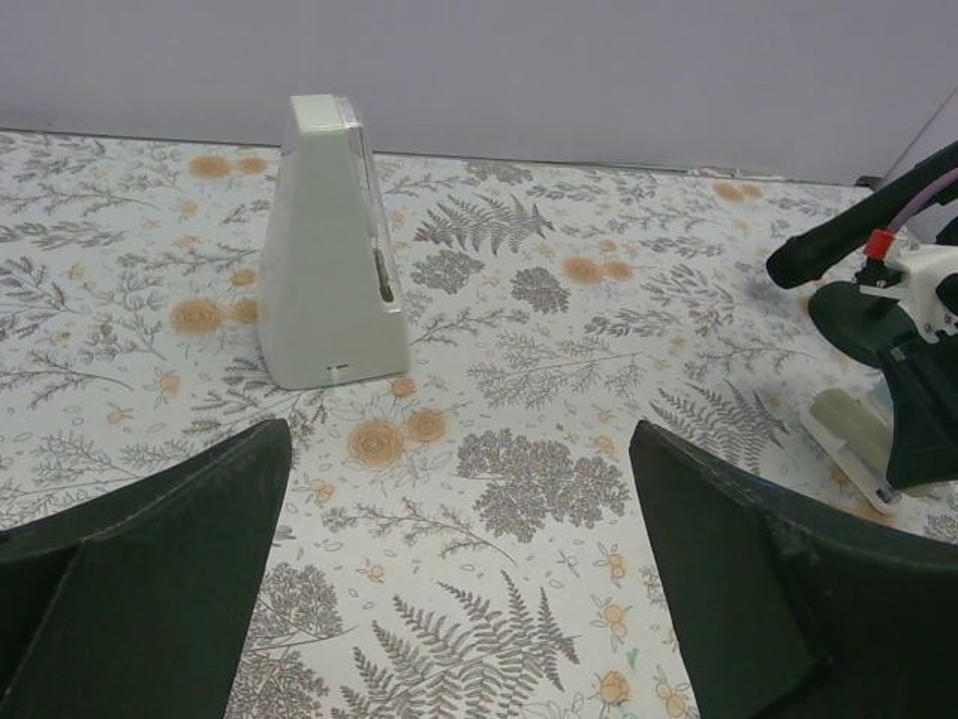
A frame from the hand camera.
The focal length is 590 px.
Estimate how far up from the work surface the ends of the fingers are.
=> 248 mm
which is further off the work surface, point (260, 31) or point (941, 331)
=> Point (941, 331)
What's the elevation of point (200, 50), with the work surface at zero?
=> 81 mm
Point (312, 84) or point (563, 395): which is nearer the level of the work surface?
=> Point (563, 395)
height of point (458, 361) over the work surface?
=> 0 mm
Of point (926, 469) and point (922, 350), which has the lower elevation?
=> Point (926, 469)
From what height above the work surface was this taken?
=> 374 mm
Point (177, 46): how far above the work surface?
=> 82 mm
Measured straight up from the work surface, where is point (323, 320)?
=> 67 mm
